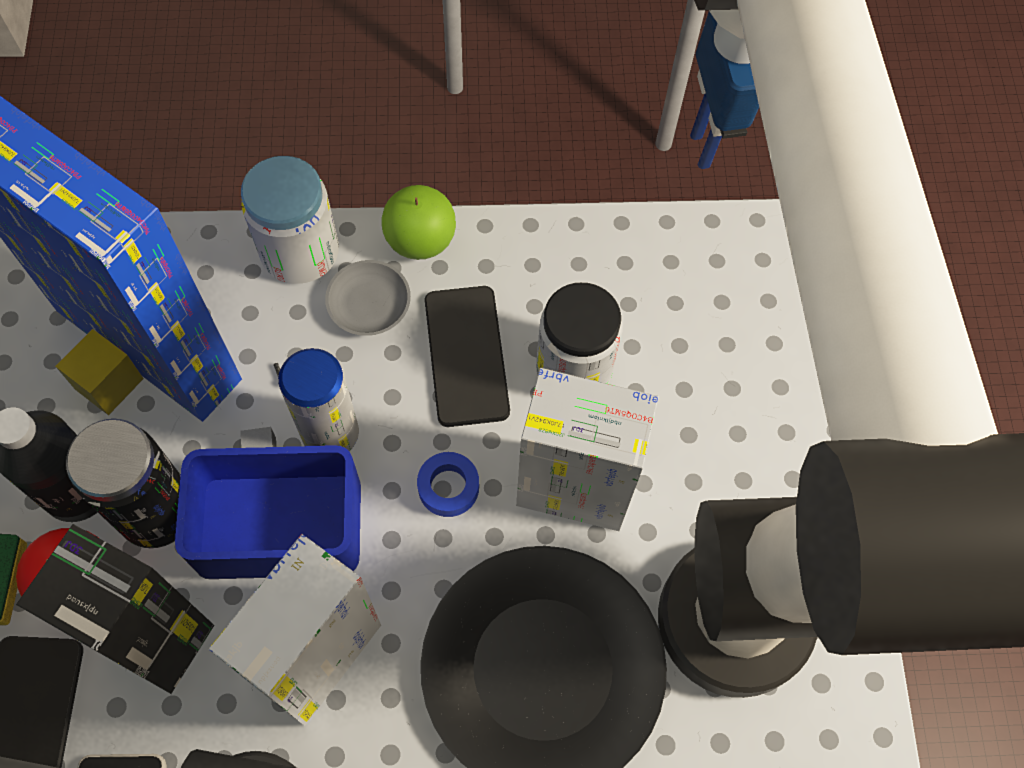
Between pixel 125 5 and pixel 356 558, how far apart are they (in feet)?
4.885

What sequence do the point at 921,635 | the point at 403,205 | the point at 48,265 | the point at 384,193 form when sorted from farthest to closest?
the point at 384,193, the point at 403,205, the point at 48,265, the point at 921,635

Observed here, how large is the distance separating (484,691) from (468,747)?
0.161ft

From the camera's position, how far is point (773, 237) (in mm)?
1158

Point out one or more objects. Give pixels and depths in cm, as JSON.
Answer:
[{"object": "jar", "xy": [289, 219], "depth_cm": 102.5}, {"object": "bin", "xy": [266, 507], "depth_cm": 103.5}]

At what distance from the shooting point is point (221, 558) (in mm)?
950

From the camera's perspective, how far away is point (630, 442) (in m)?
0.883

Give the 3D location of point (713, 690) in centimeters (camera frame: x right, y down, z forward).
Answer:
(16.9, 25.7, 96.9)

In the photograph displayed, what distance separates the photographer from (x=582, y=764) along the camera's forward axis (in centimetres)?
94.4

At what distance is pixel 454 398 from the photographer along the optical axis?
3.525 feet

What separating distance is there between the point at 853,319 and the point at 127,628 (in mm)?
544

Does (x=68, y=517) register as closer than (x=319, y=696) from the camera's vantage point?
No

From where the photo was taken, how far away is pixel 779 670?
3.133 ft

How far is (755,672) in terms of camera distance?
3.130ft

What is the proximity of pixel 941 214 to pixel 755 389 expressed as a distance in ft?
3.390

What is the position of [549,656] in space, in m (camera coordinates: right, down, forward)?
(0.032, 0.233, 0.987)

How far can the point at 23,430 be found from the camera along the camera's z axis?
896 mm
